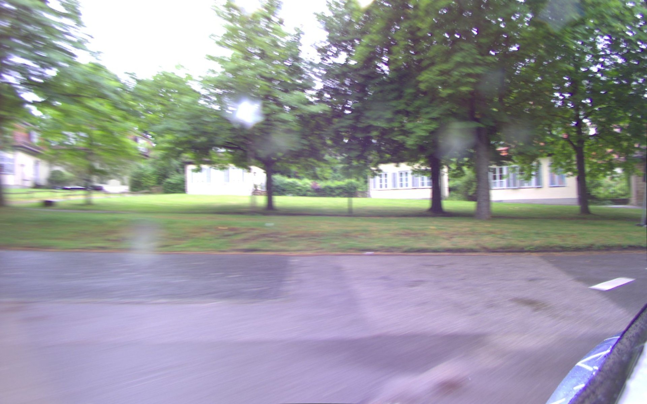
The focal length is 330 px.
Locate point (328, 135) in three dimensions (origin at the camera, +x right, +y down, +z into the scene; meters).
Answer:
(0.53, -3.66, 20.42)

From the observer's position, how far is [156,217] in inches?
441

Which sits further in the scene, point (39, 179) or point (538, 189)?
point (39, 179)

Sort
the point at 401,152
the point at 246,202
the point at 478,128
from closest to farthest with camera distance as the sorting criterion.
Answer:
the point at 478,128 → the point at 401,152 → the point at 246,202

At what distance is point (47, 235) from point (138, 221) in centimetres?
253

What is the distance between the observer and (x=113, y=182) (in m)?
37.8

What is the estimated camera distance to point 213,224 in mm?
10918

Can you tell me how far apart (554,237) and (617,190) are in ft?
82.7

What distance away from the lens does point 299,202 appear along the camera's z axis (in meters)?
23.6

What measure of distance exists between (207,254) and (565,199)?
2863cm

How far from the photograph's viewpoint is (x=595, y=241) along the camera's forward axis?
34.6ft

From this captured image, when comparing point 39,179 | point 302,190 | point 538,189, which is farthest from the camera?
point 39,179

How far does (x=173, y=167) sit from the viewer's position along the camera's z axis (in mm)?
41696

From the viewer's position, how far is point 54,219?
1096 cm

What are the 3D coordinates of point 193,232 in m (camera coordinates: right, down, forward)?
(-3.98, 1.05, 10.60)

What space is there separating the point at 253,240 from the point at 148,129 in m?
7.15

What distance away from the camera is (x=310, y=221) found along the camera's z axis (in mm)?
11634

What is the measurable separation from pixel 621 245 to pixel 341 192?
2634cm

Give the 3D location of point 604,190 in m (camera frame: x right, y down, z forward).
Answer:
(22.71, -0.61, 26.68)

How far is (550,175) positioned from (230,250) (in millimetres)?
27935

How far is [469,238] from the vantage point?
10.6m

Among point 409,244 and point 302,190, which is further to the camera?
point 302,190

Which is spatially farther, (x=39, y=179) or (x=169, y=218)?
(x=39, y=179)
